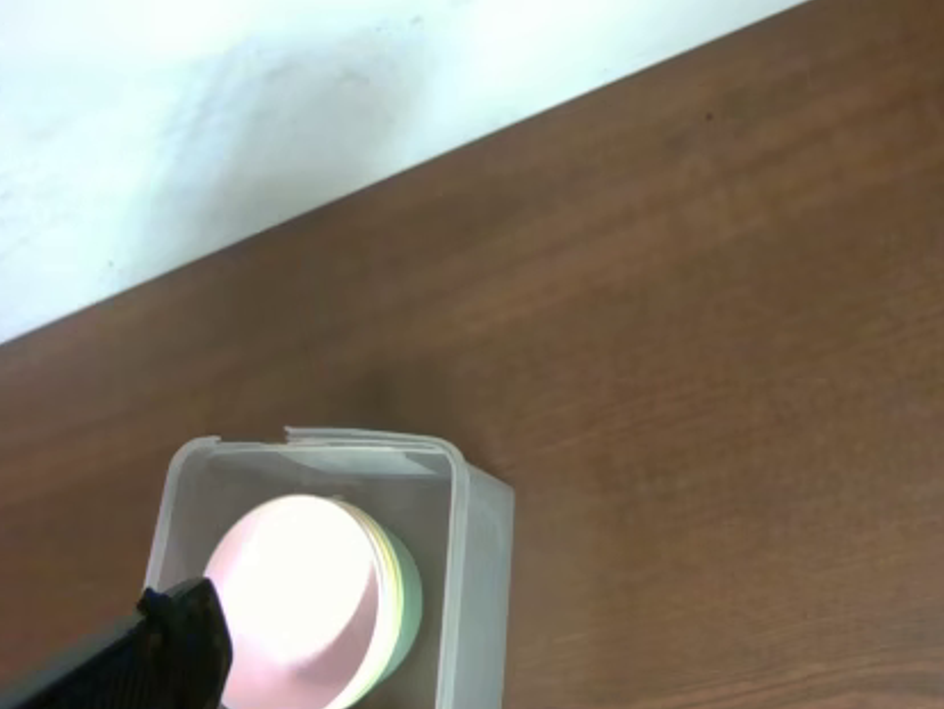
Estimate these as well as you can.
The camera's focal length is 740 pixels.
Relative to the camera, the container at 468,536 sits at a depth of 382 mm.
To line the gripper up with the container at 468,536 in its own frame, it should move 60 mm to the left and 176 mm down.
